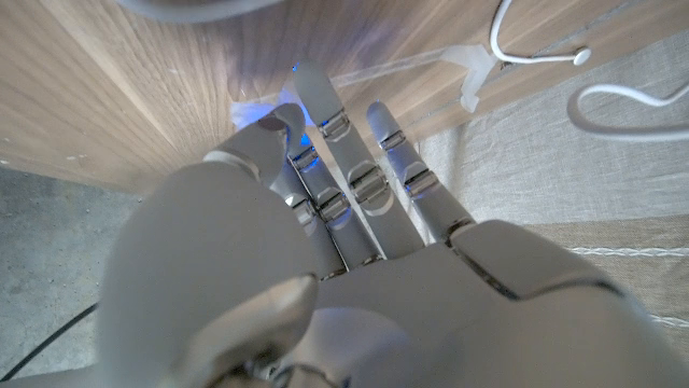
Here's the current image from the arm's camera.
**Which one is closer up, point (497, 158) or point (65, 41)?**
point (65, 41)

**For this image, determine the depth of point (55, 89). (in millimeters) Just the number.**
116

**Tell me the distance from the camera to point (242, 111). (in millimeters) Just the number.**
194

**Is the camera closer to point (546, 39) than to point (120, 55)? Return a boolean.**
False

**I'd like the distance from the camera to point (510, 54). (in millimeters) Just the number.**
232

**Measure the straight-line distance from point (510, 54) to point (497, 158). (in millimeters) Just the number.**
404

